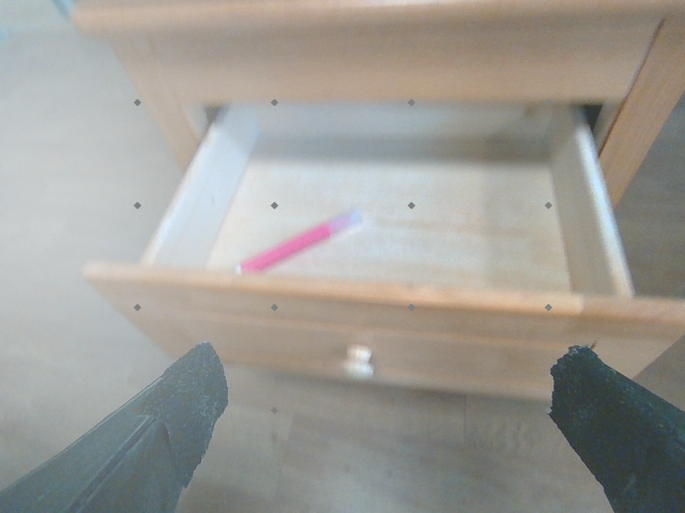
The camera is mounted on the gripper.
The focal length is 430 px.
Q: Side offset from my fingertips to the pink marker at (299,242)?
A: left 52 millimeters
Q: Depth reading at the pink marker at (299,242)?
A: about 413 millimeters
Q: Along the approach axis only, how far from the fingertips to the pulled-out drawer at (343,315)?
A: about 142 millimeters
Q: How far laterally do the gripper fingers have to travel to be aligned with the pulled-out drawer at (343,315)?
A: left 9 millimeters
